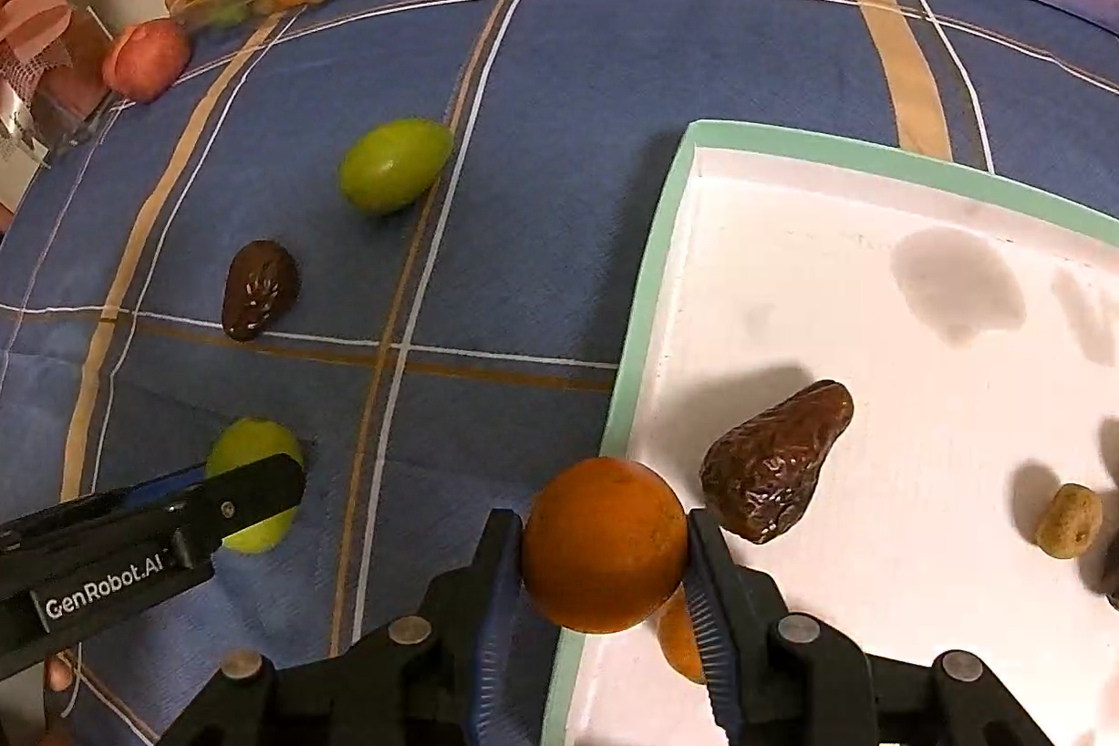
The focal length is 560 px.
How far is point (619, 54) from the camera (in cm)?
23.5
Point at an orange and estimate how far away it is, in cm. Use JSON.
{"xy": [606, 543], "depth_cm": 10.2}
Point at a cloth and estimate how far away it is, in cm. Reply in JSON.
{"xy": [443, 357], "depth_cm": 20.2}
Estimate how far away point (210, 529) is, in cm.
12.7
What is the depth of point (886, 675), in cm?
7.0
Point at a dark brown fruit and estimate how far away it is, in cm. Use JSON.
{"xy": [762, 469], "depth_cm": 14.3}
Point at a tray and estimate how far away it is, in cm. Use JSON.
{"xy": [1006, 333], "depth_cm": 16.8}
